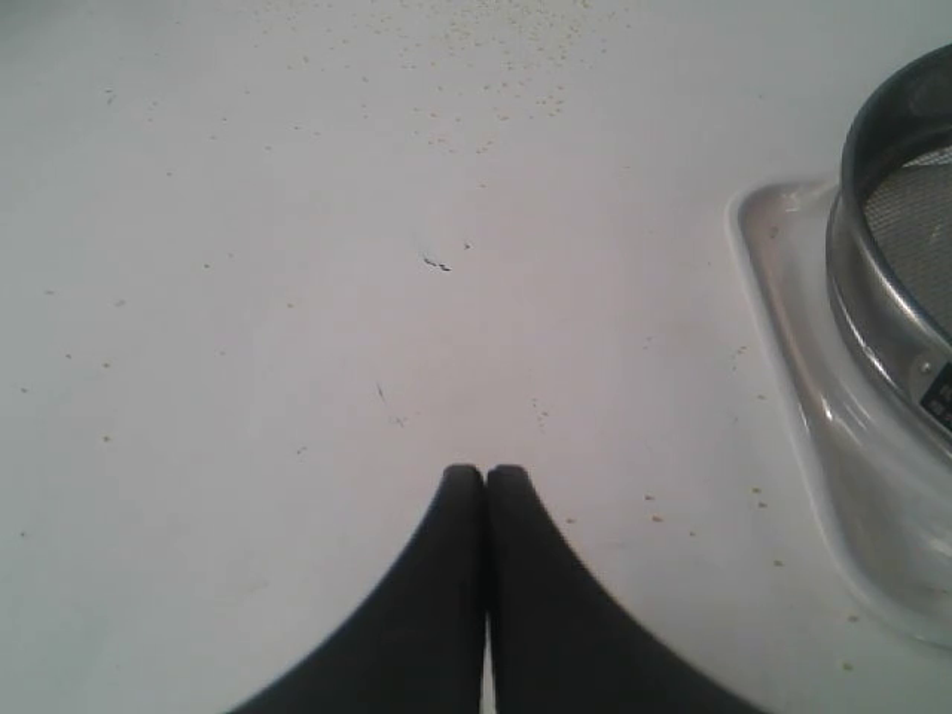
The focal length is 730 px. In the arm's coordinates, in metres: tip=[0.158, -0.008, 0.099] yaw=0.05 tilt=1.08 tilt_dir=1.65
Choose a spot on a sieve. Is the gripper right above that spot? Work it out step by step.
Sieve: pixel (890, 216)
Going straight down, the gripper lands at: (498, 700)
Error right in the image ≈ 0.160 m
Error up in the image ≈ 0.172 m
Image right, in the arm's axes = (cos(yaw), sin(yaw)) = (cos(0.05), sin(0.05)) = (0.999, 0.050)
Image up, in the arm's axes = (-sin(yaw), cos(yaw)) = (-0.050, 0.999)
Move = error right · image right + error up · image up = 0.160 · (0.999, 0.050) + 0.172 · (-0.050, 0.999) = (0.151, 0.180) m
Goal = tip + move = (0.158, -0.008) + (0.151, 0.180) = (0.309, 0.172) m
Length of the move = √(0.151² + 0.180²) = 0.235 m
Lined up (within 0.02 m)? 0.235 ≥ 0.02, so no
